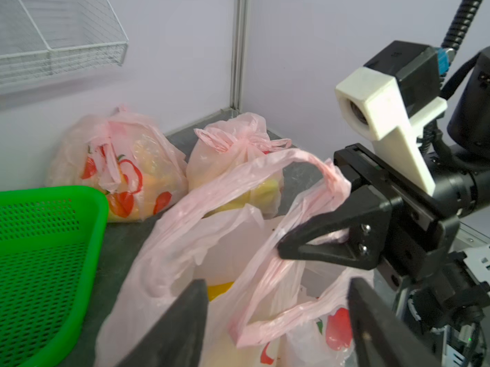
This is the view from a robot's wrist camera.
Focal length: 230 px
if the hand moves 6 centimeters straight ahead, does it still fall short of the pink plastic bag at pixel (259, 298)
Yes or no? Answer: no
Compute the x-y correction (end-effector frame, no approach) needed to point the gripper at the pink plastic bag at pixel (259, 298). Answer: 0.9 centimeters left, 6.2 centimeters down
